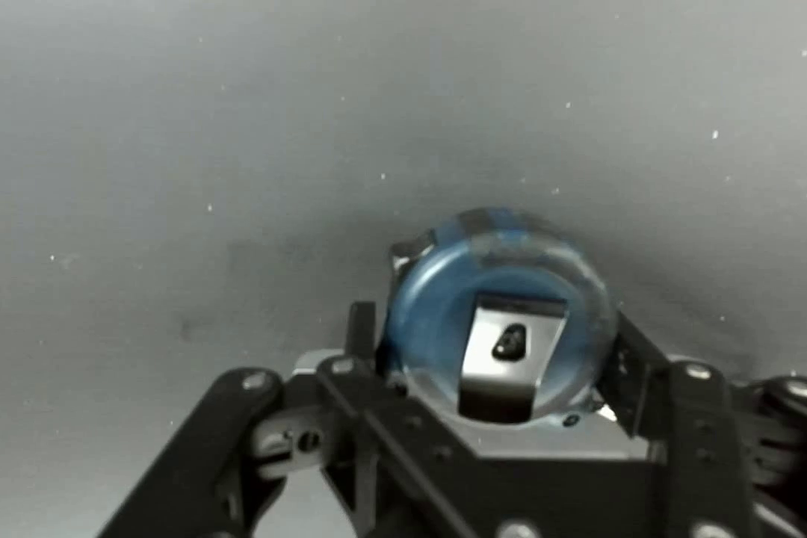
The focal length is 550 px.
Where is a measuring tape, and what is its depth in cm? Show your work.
Location: (501, 318)
Endpoints: (388, 303), (615, 328)
Apparent size = √((615 - 388)² + (328 - 303)²) = 228 px
Physical size ≈ 6.0 cm
Distance from the camera = focal length × physical size / apparent size = 550 × 6.0 / 228 = 14.5 cm
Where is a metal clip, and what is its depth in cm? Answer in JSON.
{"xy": [501, 378], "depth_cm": 14.6}
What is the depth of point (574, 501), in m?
0.09
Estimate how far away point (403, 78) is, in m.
0.18
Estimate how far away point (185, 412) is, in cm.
23.3
